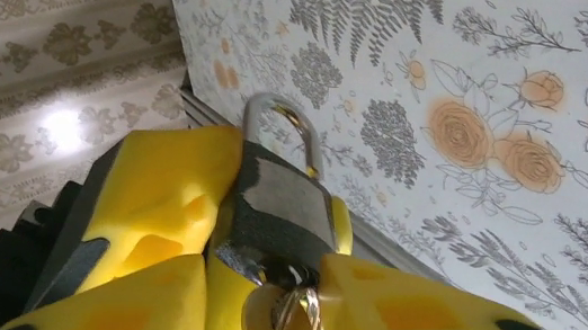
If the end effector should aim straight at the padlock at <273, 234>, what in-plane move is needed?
Right by 0.002 metres, up by 0.008 metres.
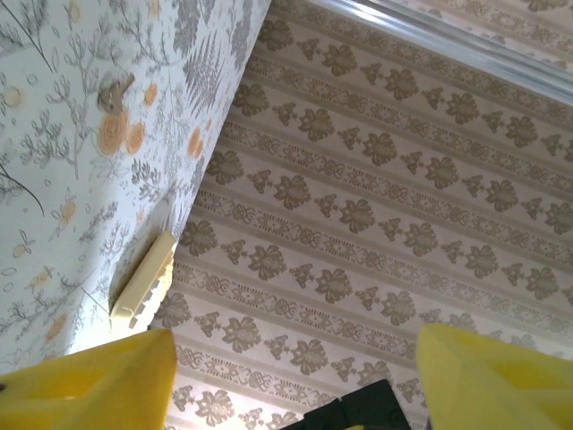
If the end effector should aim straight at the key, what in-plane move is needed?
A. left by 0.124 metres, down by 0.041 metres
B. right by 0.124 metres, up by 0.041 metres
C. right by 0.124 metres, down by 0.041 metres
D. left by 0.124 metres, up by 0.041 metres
D
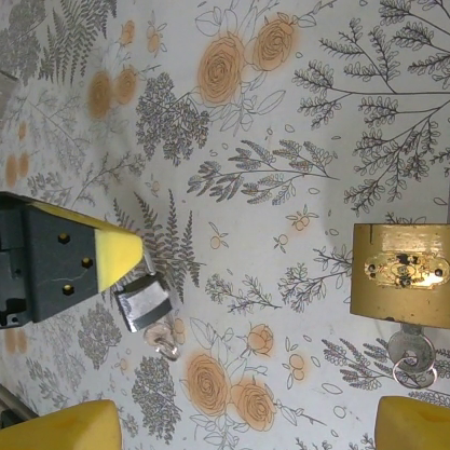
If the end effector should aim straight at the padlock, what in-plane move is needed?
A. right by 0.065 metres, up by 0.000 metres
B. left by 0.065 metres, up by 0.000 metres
A
